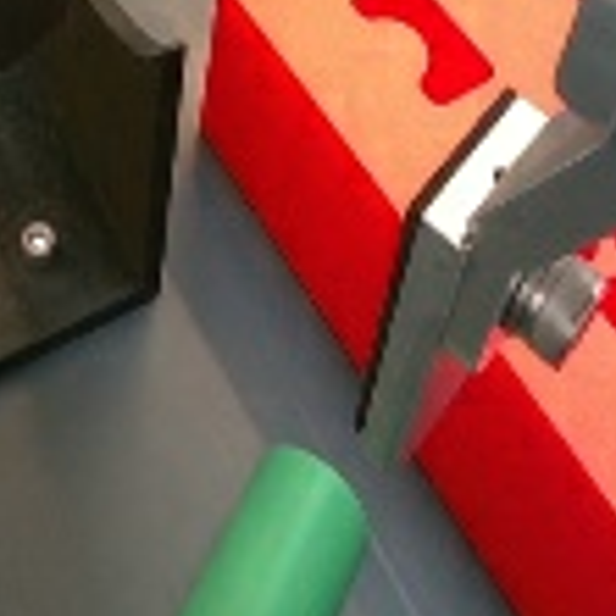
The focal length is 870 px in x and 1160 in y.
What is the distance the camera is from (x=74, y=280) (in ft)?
0.838

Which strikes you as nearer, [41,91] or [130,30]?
[130,30]

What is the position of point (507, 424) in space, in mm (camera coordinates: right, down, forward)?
(49, 22, 227)

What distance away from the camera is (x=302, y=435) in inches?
10.14

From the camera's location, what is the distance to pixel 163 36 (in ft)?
1.066

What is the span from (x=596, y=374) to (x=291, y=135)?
98mm

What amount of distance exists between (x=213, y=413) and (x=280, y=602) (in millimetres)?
66

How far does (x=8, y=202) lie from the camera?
0.263 meters

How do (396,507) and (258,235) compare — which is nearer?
(396,507)

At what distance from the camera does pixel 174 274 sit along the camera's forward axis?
0.900 ft

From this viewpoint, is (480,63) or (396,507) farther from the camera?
(480,63)

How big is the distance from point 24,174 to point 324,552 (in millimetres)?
136

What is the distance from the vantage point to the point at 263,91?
0.269 m

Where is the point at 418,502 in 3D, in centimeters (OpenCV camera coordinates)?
(3.1, 4.2, 25.6)

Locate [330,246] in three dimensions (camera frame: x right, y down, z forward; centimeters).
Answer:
(0.6, -1.4, 26.5)

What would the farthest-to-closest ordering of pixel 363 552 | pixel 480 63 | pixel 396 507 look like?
1. pixel 480 63
2. pixel 396 507
3. pixel 363 552

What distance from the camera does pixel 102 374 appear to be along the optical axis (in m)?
0.251

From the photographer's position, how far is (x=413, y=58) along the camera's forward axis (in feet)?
0.878

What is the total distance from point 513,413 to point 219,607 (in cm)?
8.2

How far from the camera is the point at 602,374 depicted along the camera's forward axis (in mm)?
226

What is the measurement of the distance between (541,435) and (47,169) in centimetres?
15.9

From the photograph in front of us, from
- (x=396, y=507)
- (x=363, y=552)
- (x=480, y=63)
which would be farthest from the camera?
(x=480, y=63)

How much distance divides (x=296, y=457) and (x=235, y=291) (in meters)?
0.071
